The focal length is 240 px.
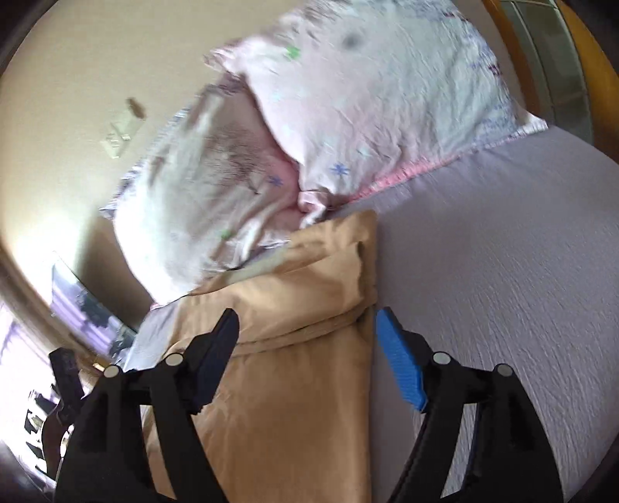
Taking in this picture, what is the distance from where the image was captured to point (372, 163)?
329mm

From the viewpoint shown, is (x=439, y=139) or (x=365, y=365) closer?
(x=365, y=365)

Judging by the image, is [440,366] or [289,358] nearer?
[440,366]

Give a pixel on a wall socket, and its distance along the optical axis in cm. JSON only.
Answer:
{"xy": [120, 132], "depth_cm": 45.1}

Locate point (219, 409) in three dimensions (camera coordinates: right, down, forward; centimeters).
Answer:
(-10.8, 18.9, 22.9)

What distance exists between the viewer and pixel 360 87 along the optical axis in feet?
0.833

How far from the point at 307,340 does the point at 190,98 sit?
0.558m

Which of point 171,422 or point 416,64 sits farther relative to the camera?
point 416,64

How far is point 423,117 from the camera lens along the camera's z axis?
0.856 ft

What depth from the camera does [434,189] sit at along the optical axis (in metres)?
0.302

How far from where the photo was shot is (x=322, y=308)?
0.232 meters

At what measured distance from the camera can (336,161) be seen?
337 mm

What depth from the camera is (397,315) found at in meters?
0.204

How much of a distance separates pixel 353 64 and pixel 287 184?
0.238 m

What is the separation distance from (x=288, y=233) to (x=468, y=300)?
0.314m

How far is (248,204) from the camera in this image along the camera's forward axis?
0.409 metres

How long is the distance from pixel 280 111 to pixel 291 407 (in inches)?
15.26

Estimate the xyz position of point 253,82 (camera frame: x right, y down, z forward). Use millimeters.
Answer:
(-96, -293, 326)
